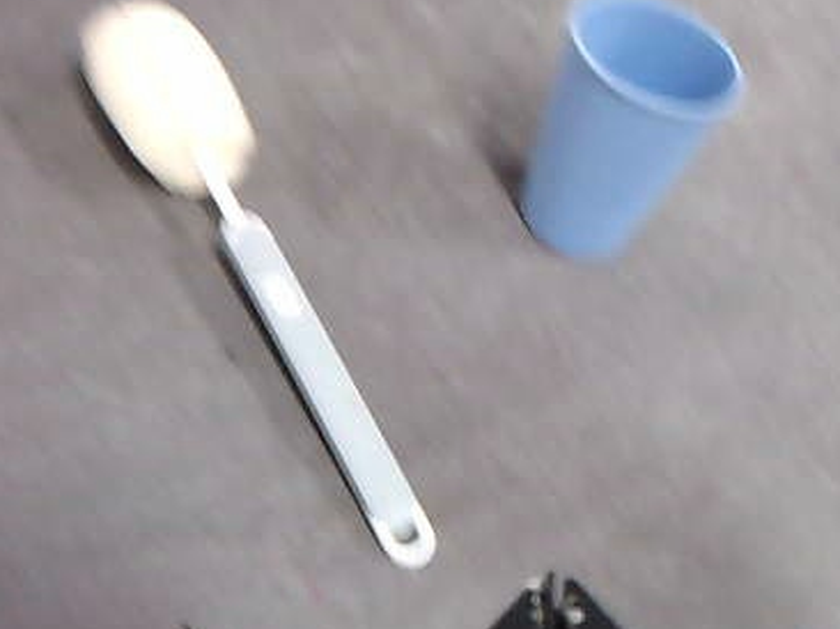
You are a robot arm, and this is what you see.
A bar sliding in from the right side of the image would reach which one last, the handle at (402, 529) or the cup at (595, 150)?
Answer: The handle
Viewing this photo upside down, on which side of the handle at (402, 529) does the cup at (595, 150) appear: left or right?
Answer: Left
